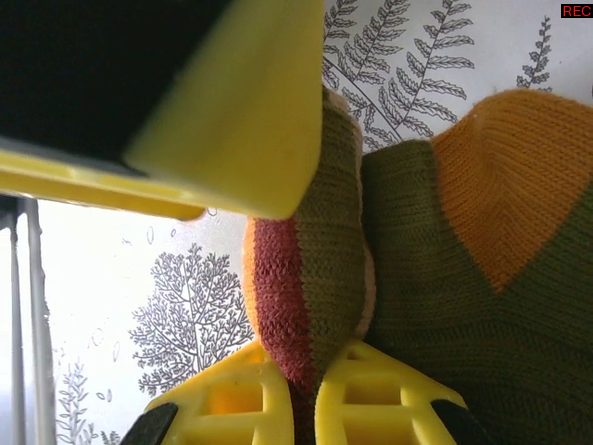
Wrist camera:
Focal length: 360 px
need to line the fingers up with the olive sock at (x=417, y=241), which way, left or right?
right

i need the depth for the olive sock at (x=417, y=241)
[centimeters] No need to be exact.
9

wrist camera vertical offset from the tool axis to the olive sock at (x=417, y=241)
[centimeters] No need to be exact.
up: 3

